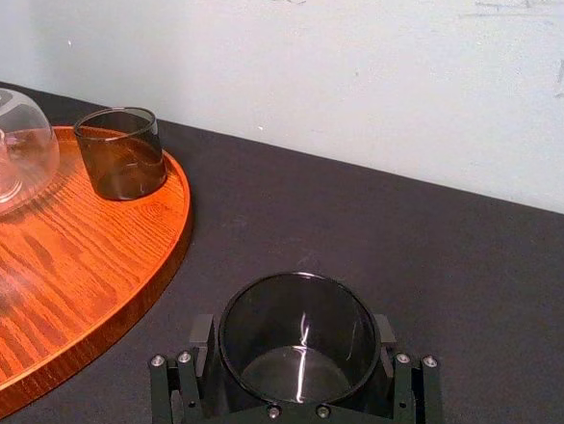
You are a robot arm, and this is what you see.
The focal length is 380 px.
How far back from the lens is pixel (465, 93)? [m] It's roughly 0.316 m from the lens.
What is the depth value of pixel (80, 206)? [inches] About 12.7 in from the camera.
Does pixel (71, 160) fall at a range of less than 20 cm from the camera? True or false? false
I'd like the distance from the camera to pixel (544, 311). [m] About 0.237 m from the camera.
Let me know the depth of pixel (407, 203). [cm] Its depth is about 33.4 cm.
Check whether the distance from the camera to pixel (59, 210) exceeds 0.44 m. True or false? false
